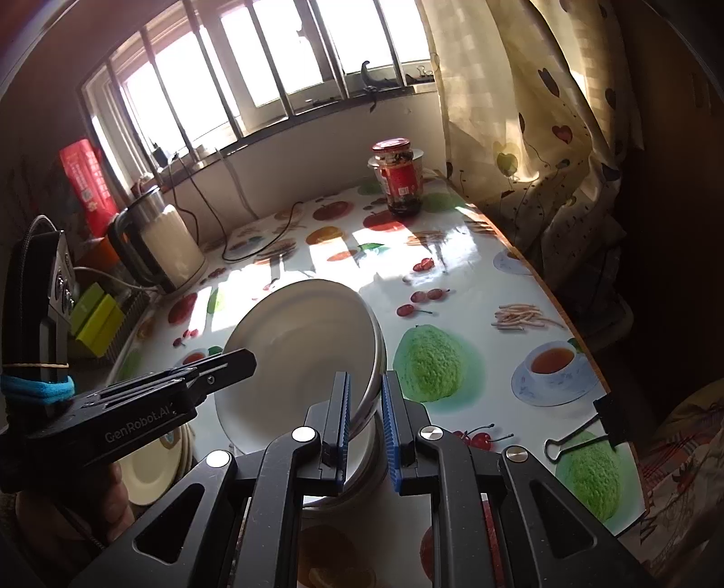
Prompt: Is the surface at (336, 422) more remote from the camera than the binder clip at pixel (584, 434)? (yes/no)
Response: No

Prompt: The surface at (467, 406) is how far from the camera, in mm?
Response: Around 225 millimeters

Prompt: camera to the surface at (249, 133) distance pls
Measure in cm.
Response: Around 55.8 centimeters

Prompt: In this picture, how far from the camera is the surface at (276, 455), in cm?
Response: Around 6.7 centimeters

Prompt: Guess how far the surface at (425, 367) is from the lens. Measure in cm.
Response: Around 26.6 centimeters

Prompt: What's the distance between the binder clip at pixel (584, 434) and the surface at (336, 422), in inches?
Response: Around 8.9 inches

